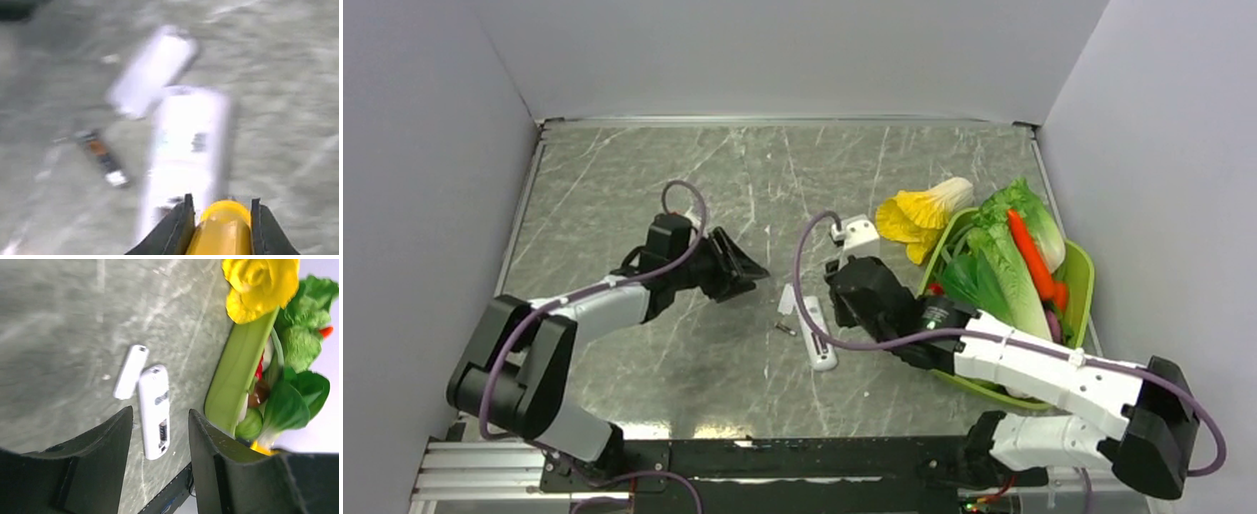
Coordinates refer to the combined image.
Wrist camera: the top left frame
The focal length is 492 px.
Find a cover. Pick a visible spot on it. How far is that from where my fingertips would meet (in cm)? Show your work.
Where the fingertips would meet: pixel (222, 214), depth ≈ 14.9 cm
Cover: pixel (152, 72), depth ≈ 31.1 cm
Forward = object depth − fingertip depth = 31.1 − 14.9 = 16.2 cm
Right of the fingertips ≈ -5.0 cm
Down from the fingertips ≈ -7.0 cm
Total distance = √(forward² + right² + down²) = √(16.2² + (-5.0)² + (-7.0)²) = 18.3 cm
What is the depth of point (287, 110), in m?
0.312
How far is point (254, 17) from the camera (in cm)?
31.9
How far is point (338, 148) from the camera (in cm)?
30.9
